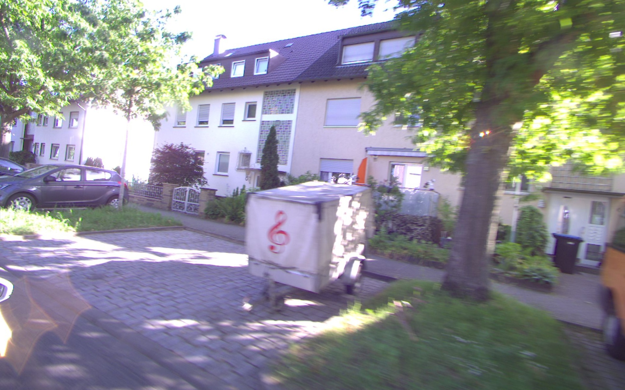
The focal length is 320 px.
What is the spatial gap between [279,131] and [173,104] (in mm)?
8000

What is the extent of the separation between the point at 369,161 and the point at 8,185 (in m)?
12.0

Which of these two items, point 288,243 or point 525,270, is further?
point 525,270

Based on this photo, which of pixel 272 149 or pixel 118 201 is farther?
pixel 272 149

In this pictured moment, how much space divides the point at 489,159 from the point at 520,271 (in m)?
4.12

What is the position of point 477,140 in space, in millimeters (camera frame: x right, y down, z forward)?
(2289, -860, 4505)

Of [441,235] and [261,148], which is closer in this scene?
[441,235]

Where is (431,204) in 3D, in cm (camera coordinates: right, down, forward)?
(411, 1, 1122)

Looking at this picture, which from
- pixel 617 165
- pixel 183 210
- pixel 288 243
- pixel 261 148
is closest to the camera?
pixel 288 243

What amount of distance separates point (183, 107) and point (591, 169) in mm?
9631

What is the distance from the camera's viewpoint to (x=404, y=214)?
11780mm

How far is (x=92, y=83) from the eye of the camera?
8681 mm

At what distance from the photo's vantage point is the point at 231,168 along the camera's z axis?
18.4 meters

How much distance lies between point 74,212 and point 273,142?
7.85 m

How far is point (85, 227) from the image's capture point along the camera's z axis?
7451 millimetres

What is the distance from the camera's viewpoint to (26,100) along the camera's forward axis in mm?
13920

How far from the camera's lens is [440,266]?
7.74m

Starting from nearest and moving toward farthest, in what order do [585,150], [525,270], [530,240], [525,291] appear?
[585,150] < [525,291] < [525,270] < [530,240]

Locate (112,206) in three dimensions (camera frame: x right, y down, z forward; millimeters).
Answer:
(-5900, 66, 9426)

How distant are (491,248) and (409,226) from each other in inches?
286

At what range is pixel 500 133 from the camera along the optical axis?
437 centimetres

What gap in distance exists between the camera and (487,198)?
441 cm

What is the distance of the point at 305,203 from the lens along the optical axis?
4.02 meters
